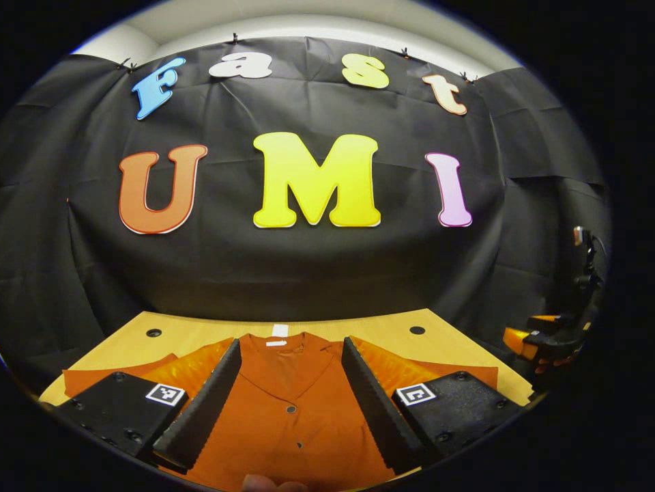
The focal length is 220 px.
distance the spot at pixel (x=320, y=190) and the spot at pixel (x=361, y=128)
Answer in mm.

approx. 263 millimetres

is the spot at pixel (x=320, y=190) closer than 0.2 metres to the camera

no

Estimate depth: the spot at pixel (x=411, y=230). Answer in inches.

approx. 24.5 inches

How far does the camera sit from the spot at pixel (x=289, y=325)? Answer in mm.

approx. 622 millimetres

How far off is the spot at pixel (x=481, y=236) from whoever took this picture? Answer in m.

approx. 0.695 metres

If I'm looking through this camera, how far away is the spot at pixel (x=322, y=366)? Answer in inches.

approx. 17.3 inches

